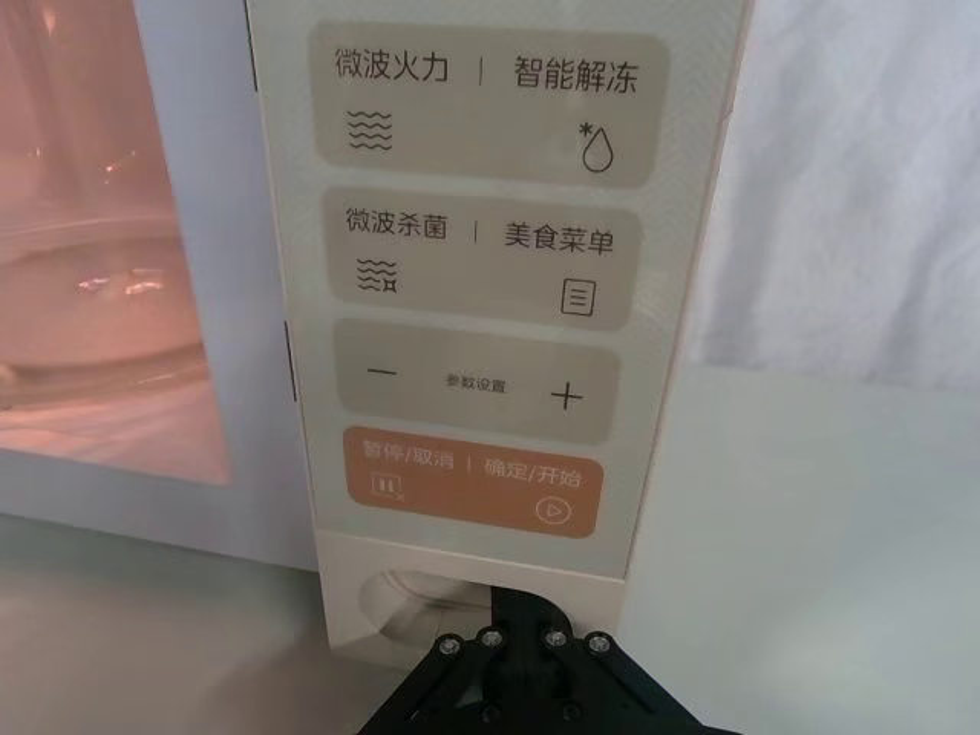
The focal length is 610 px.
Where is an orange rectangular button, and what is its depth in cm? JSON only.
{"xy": [431, 475], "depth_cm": 13.9}
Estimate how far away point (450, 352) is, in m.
0.122
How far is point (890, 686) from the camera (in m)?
0.196
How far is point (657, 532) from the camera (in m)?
0.252
